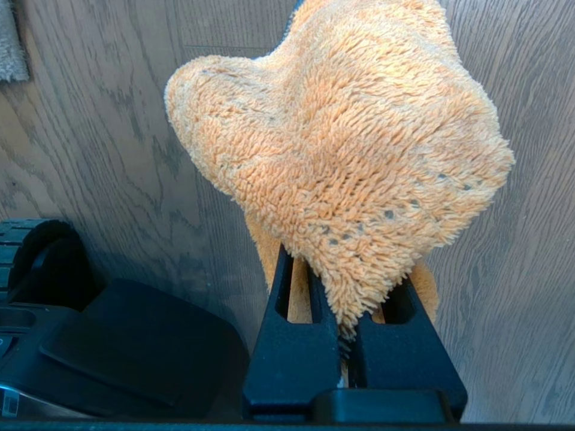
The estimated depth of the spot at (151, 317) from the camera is 43.7 centimetres.
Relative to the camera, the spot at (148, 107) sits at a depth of 37.6 centimetres.
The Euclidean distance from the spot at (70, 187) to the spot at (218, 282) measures 19.7 centimetres.
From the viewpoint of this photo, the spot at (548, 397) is 43.2 centimetres away.
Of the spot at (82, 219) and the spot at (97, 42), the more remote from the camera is the spot at (82, 219).
